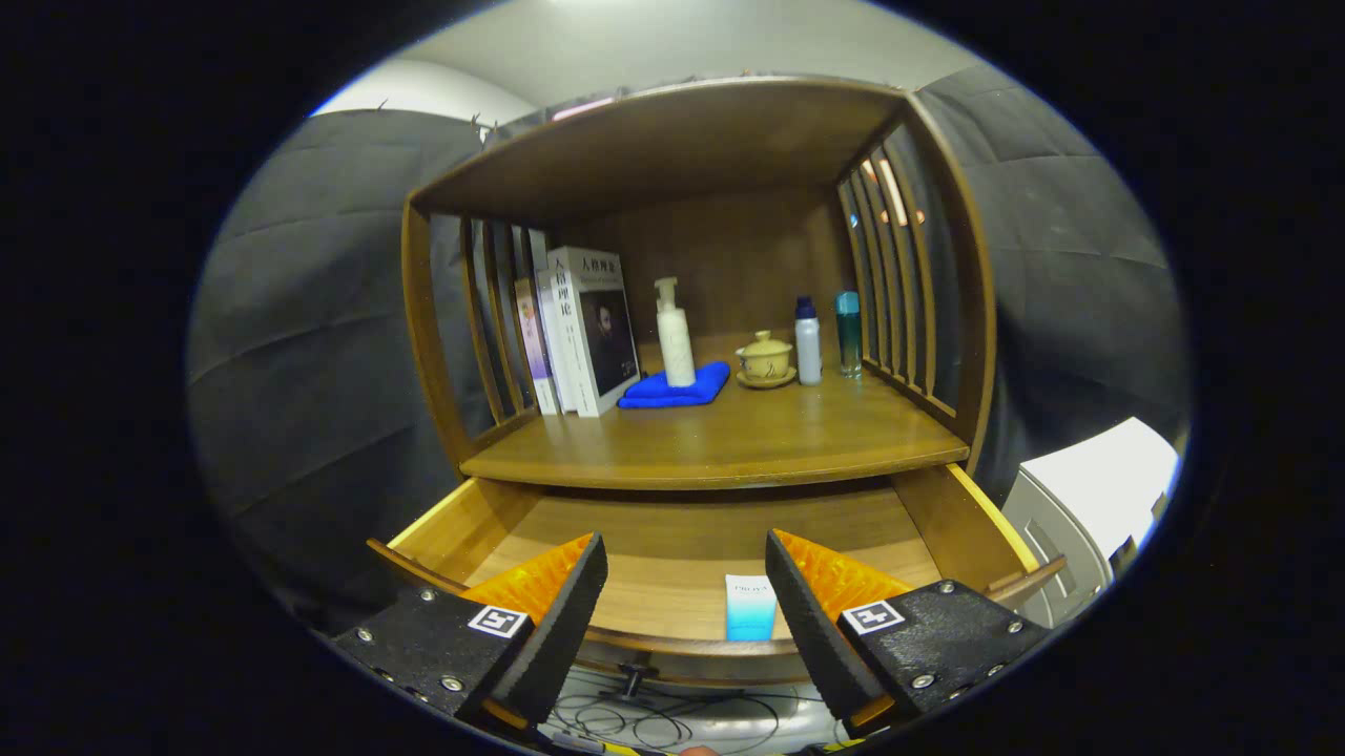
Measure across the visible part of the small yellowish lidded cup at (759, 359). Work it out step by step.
True size ≈ 7.4 cm
Edges: (738, 359), (791, 359)
Apparent size = 791 − 738 = 53 px
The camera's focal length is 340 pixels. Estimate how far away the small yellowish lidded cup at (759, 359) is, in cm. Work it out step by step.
Distance from the camera = focal length × true size ÷ apparent size = 340 × 7.4 ÷ 53 = 47.5 cm
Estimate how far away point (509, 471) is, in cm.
31.8
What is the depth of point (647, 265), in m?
0.548
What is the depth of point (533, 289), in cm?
45.1
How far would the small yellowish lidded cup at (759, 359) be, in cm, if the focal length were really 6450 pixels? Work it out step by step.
Distance from the camera = focal length × true size ÷ apparent size = 6450 × 7.4 ÷ 53 = 900.6 cm
